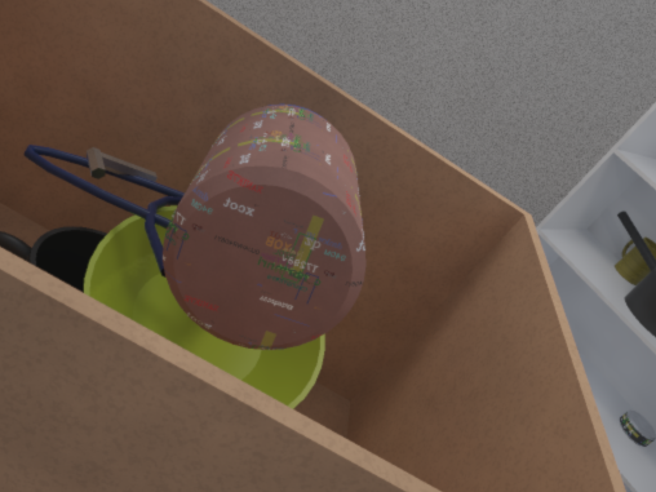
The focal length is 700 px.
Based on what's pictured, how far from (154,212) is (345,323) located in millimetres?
215

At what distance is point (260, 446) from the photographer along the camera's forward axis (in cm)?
20.9

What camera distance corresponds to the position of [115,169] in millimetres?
417

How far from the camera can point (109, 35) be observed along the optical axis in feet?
1.468

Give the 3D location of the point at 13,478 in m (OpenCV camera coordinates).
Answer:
(-0.102, 0.076, 0.227)

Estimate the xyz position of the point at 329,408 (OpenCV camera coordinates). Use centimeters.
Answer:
(0.1, 13.1, 56.5)

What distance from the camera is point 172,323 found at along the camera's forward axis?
389 mm

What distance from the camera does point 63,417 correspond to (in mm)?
211

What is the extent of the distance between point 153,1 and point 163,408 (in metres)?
0.312

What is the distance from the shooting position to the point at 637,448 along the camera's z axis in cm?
167.7

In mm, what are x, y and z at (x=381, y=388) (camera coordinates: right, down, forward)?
(41, 110, 543)

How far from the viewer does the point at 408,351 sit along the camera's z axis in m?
0.534

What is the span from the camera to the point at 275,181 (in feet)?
0.924

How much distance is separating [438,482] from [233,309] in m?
0.176

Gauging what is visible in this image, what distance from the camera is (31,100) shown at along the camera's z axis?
1.560 ft
